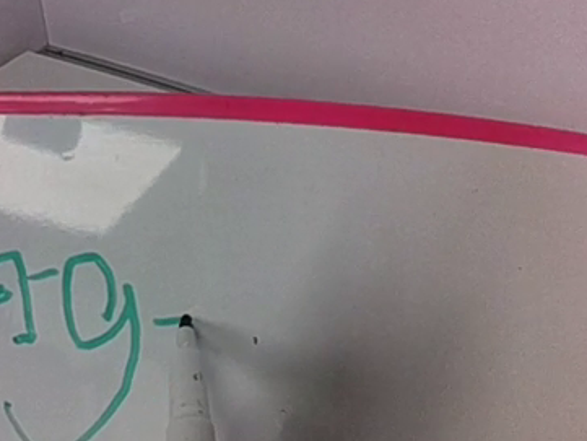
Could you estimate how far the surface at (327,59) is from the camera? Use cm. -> Approximately 56 centimeters.
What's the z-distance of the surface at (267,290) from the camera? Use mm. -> Approximately 134 millimeters.
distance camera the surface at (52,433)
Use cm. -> Approximately 14 centimeters.
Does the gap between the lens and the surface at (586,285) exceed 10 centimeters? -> Yep.
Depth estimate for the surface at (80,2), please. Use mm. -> Approximately 675 millimeters.
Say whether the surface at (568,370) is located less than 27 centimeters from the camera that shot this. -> Yep.
